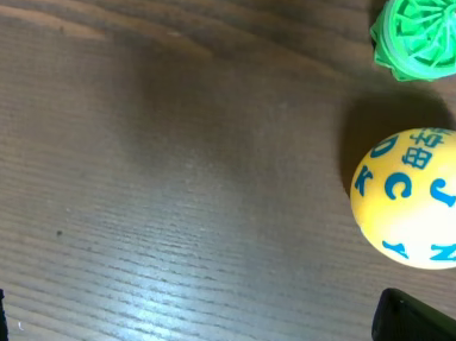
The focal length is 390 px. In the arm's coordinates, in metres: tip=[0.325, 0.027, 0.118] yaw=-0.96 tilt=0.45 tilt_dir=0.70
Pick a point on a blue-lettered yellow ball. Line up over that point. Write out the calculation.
Blue-lettered yellow ball: pixel (431, 190)
Where the gripper would land: (192, 229)
Offset right in the picture ≈ 0.099 m
Offset up in the picture ≈ 0.027 m
Picture right, in the arm's axes = (cos(yaw), sin(yaw)) = (cos(-0.96), sin(-0.96)) = (0.574, -0.819)
Picture up, in the arm's axes = (-sin(yaw), cos(yaw)) = (0.819, 0.574)
Move = offset right * picture right + offset up * picture up = 0.099 * (0.574, -0.819) + 0.027 * (0.819, 0.574) = (0.079, -0.066) m
Goal = tip + move = (0.325, 0.027) + (0.079, -0.066) = (0.404, -0.039) m
Length of the move = sqrt(0.079^2 + (-0.066)^2) = 0.103 m
Lined up already (within 0.02 m)? 0.103 >= 0.02, so no
